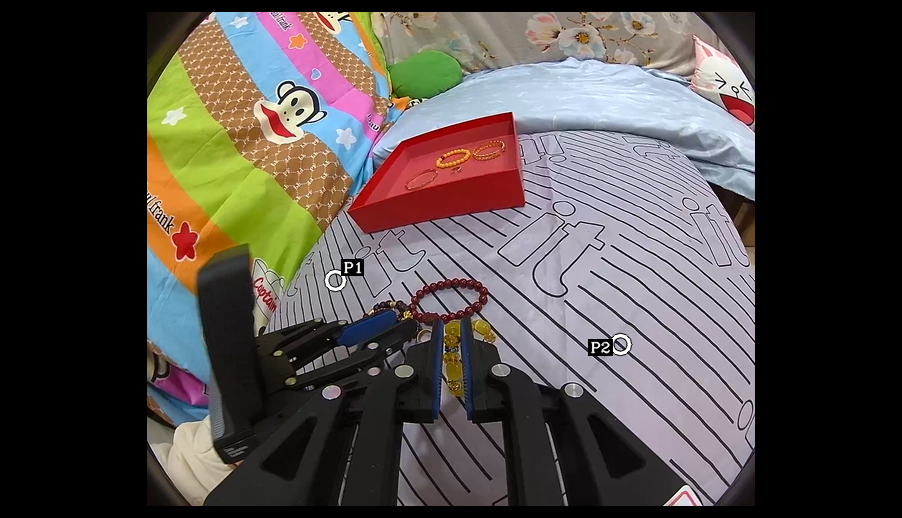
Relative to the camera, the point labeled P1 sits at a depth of 30 cm.
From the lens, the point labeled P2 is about 13 cm away.
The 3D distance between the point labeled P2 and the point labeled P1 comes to 33 cm.
